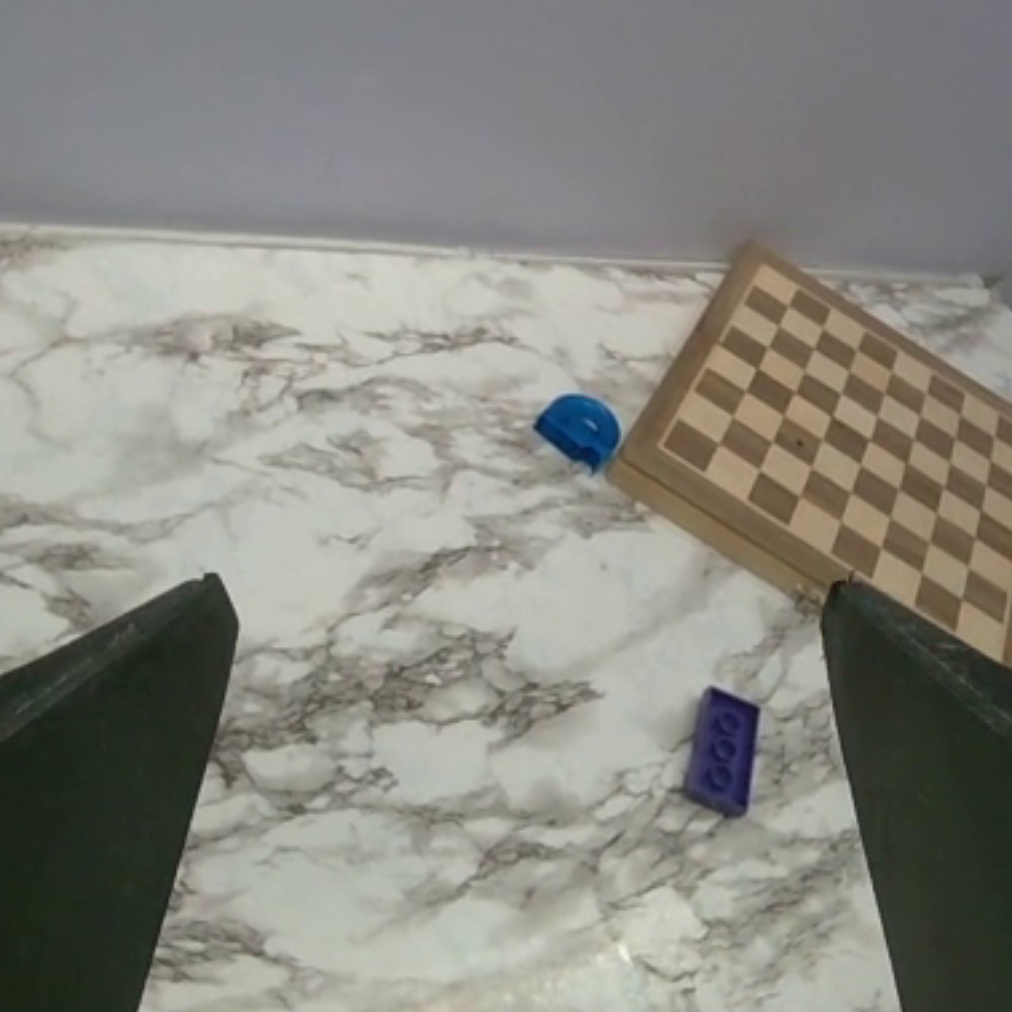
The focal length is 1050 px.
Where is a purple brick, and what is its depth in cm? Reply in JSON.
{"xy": [718, 772], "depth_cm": 54.0}
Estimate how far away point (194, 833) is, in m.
0.44
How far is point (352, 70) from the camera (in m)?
0.60
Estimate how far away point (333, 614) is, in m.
0.53
